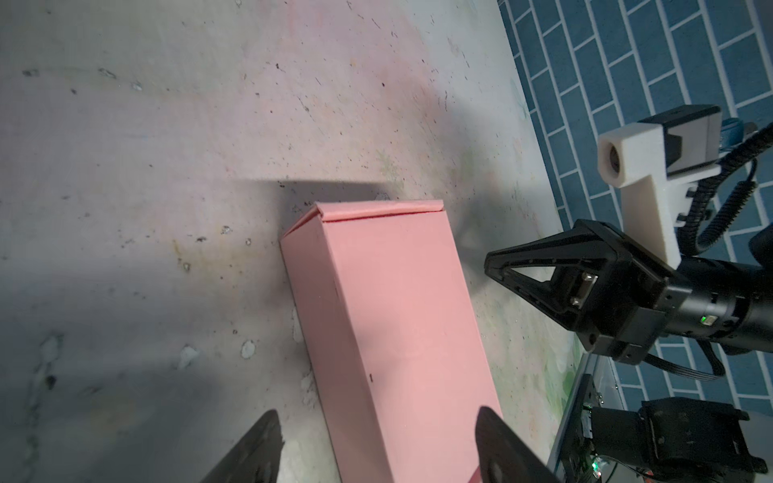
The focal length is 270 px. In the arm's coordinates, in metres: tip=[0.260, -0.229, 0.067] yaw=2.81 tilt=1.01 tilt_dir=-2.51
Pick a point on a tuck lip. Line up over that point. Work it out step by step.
Tuck lip: pixel (379, 211)
Going straight down, the gripper lands at: (294, 402)
Gap right in the picture ≈ 0.016 m
Gap up in the picture ≈ 0.086 m
Picture right, in the arm's axes = (cos(yaw), sin(yaw)) = (cos(2.81), sin(2.81)) = (-0.946, 0.326)
Picture up, in the arm's axes = (-sin(yaw), cos(yaw)) = (-0.326, -0.946)
Move = gap right × picture right + gap up × picture up = 0.016 × (-0.946, 0.326) + 0.086 × (-0.326, -0.946) = (-0.043, -0.076) m
Target = tip + move = (0.260, -0.229) + (-0.043, -0.076) = (0.217, -0.305) m
Length of the move = √((-0.043)² + (-0.076)²) = 0.087 m
Already lined up (within 0.02 m)? 0.087 ≥ 0.02, so no
